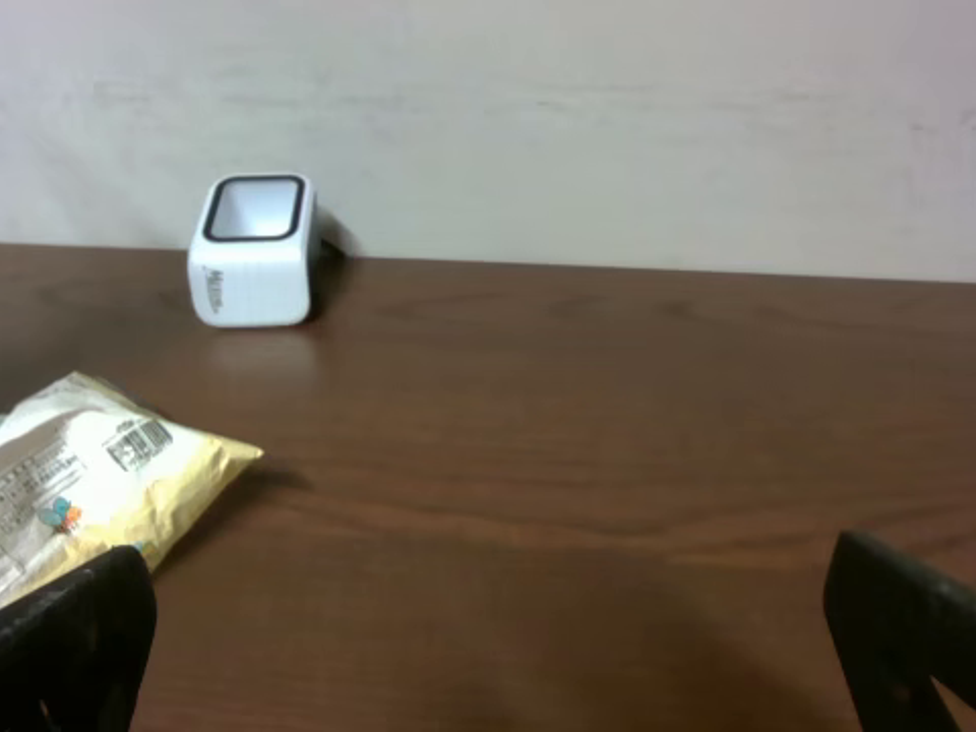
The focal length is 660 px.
The TCP must translate sideways to align with the cream packet, by 7 inches left.
Distance from the fingertips to the scanner: 17 inches.
